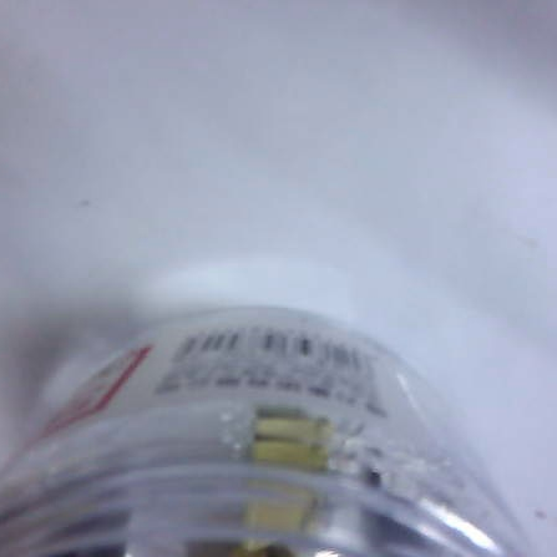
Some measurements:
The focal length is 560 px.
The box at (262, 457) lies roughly 2.1 cm from the fingertips.
